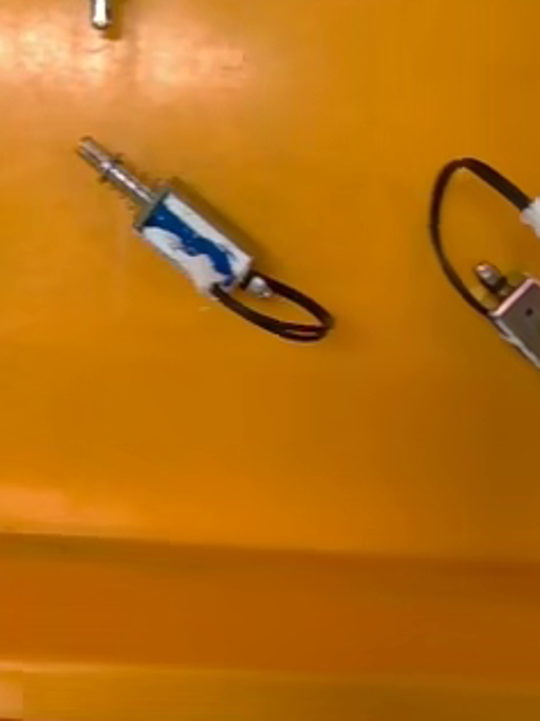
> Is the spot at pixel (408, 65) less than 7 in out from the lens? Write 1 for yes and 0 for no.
0
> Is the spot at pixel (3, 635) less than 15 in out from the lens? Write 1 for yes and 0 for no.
1
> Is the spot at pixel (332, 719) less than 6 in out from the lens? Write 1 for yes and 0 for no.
0
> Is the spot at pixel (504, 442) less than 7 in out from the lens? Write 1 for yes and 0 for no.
0
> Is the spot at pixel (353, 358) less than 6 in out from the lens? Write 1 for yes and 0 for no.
0
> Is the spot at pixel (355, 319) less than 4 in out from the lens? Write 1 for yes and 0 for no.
0
